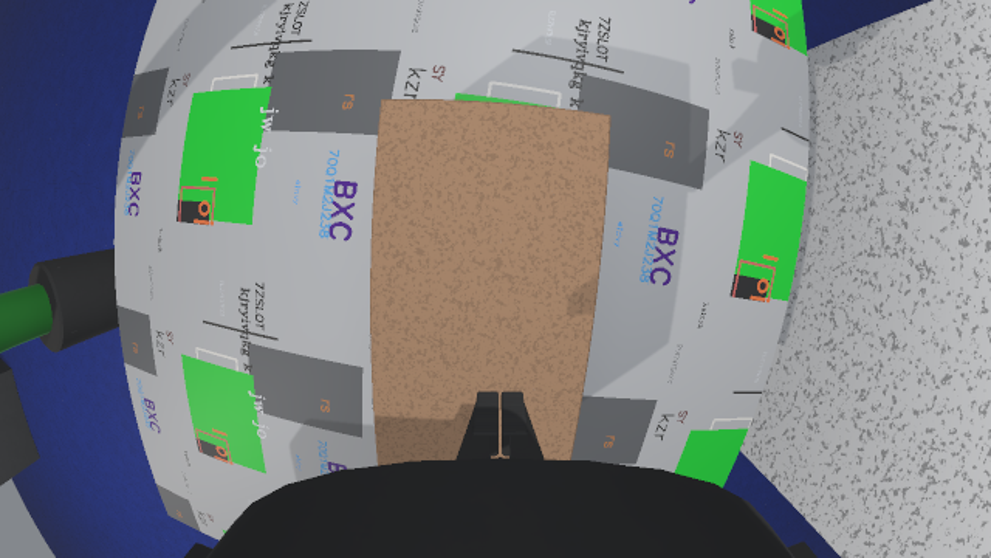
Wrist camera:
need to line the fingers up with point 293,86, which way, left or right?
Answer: left
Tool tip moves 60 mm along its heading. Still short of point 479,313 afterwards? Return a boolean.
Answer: false
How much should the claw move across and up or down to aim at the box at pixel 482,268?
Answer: left by 7 mm / up by 39 mm
